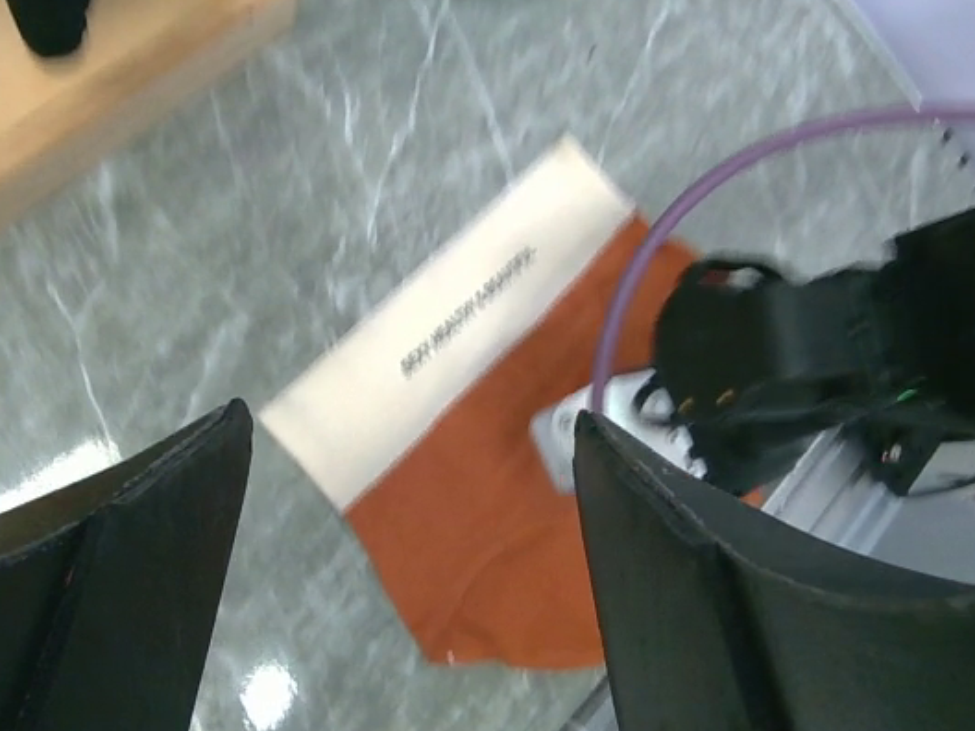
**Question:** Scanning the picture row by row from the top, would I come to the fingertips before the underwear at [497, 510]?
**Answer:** Yes.

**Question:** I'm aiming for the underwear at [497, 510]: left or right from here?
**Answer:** Right.

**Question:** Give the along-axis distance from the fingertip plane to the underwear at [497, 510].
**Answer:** 0.121 m.

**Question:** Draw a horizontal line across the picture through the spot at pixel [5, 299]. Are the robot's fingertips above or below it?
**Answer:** Below.

